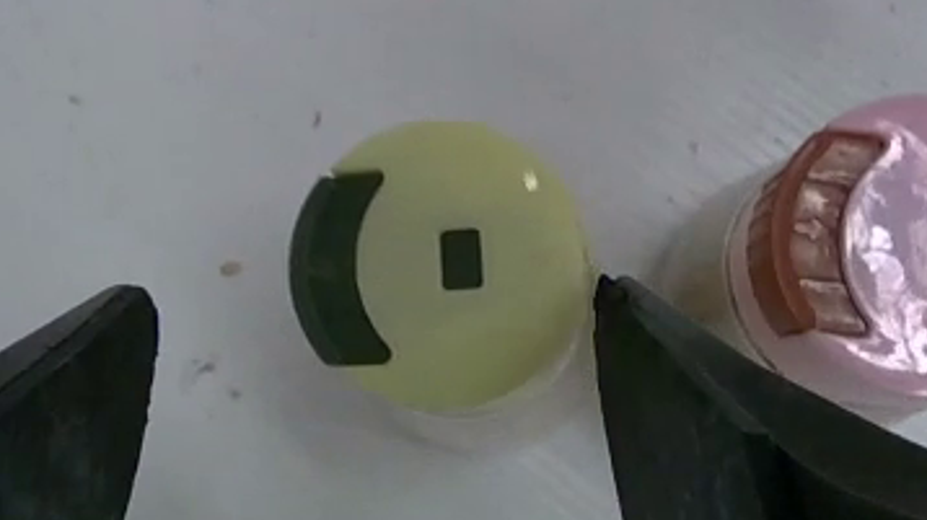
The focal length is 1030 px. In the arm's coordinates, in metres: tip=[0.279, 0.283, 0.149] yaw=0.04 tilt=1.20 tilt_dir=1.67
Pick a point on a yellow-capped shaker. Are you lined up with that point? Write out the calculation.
Yellow-capped shaker: at (438, 272)
Spot straight below the gripper: (385, 315)
Gap right in the image ≈ 0.008 m
Gap up in the image ≈ 0.006 m
Image right, in the arm's axes = (cos(yaw), sin(yaw)) = (cos(0.04), sin(0.04)) = (0.999, 0.040)
Image up, in the arm's axes = (-sin(yaw), cos(yaw)) = (-0.040, 0.999)
Move = gap right × image right + gap up × image up = 0.008 × (0.999, 0.040) + 0.006 × (-0.040, 0.999) = (0.008, 0.006) m
New position = tip + move = (0.279, 0.283) + (0.008, 0.006) = (0.287, 0.289) m
Distance to move = √(0.008² + 0.006²) = 0.010 m
Lined up (within 0.02 m)? 0.010 < 0.02, so yes
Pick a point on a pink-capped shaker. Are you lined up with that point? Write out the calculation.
Pink-capped shaker: at (925, 254)
Spot straight below the gripper: (385, 315)
Gap right in the image ≈ 0.080 m
Gap up in the image ≈ 0.006 m
Image right, in the arm's axes = (cos(yaw), sin(yaw)) = (cos(0.04), sin(0.04)) = (0.999, 0.040)
Image up, in the arm's axes = (-sin(yaw), cos(yaw)) = (-0.040, 0.999)
Move = gap right × image right + gap up × image up = 0.080 × (0.999, 0.040) + 0.006 × (-0.040, 0.999) = (0.080, 0.009) m
New position = tip + move = (0.279, 0.283) + (0.080, 0.009) = (0.359, 0.292) m
Distance to move = √(0.080² + 0.009²) = 0.081 m
Lined up (within 0.02 m)? 0.081 ≥ 0.02, so no
